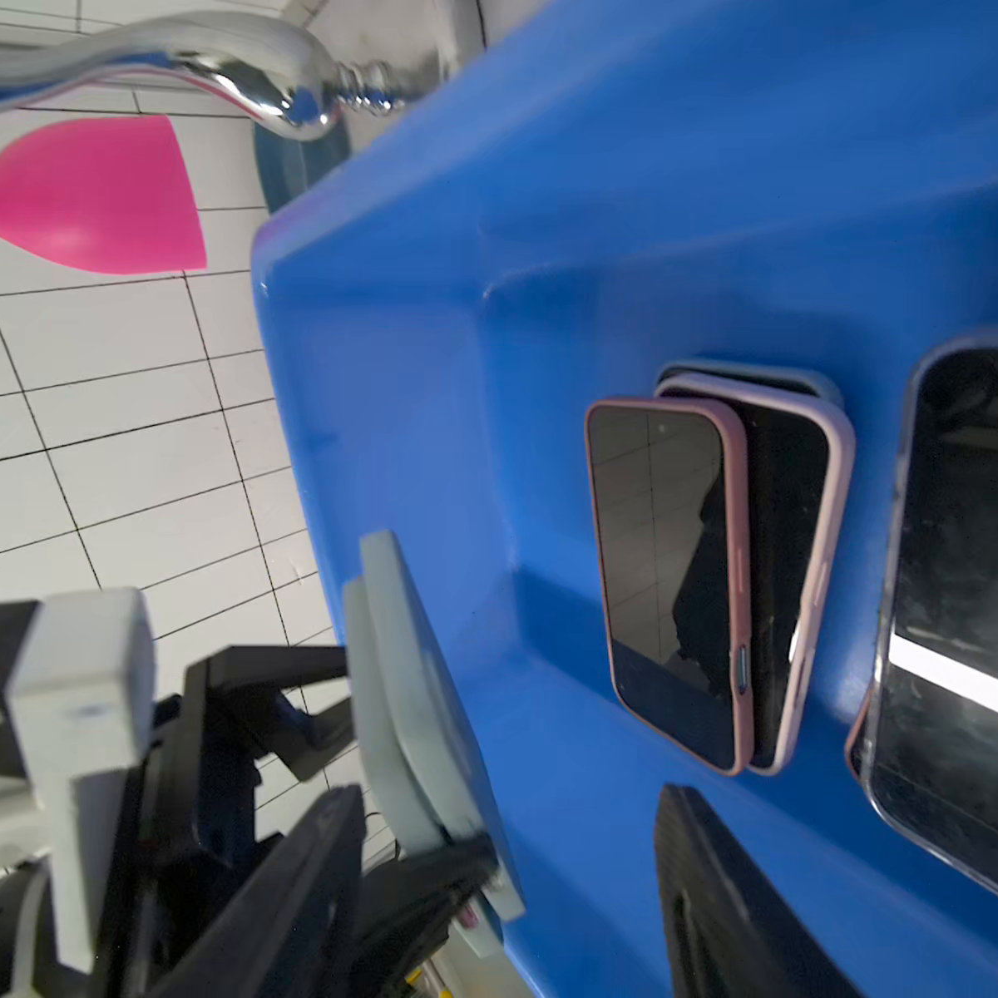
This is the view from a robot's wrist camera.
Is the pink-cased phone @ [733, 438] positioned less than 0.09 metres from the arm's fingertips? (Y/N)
N.
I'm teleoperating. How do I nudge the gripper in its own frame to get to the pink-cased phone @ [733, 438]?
Right 0.073 metres; up 0.021 metres; forward 0.116 metres.
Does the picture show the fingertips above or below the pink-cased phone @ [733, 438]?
Below.
